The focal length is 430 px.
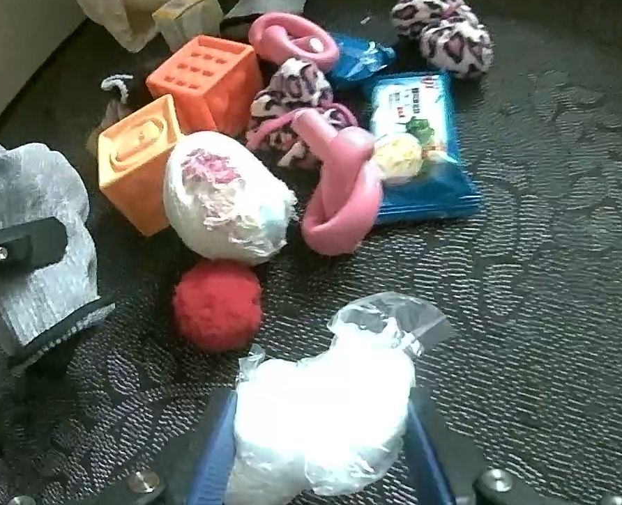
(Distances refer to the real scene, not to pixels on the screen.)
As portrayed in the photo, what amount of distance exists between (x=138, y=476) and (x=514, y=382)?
0.498 ft

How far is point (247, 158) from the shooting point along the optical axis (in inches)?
7.41

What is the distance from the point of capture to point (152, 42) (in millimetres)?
386

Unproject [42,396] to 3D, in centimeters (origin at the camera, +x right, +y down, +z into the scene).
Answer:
(-16.4, 8.4, 21.3)

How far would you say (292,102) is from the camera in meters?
0.227

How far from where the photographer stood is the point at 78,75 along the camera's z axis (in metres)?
0.404

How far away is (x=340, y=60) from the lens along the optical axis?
0.853 ft

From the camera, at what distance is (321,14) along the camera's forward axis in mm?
335

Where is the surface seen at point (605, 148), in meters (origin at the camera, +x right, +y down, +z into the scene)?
(0.178, -0.068, 0.212)

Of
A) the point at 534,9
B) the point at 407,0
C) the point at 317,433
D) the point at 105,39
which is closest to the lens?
the point at 317,433

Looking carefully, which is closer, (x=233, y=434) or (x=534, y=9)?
(x=233, y=434)

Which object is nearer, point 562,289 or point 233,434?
point 233,434

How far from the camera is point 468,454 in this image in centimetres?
8.1

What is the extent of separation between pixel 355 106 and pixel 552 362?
0.598ft

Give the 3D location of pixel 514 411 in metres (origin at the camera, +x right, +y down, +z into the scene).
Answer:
(0.086, 0.066, 0.157)

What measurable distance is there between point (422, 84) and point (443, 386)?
168mm

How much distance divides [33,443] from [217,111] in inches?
9.10

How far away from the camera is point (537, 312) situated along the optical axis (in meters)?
0.175

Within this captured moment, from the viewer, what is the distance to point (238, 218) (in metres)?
0.173

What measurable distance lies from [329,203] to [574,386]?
13.9cm

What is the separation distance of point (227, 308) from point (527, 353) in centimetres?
13.2

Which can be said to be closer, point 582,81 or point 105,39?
point 582,81

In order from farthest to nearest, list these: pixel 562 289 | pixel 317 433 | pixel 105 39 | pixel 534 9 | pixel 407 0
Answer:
pixel 105 39 → pixel 534 9 → pixel 407 0 → pixel 562 289 → pixel 317 433
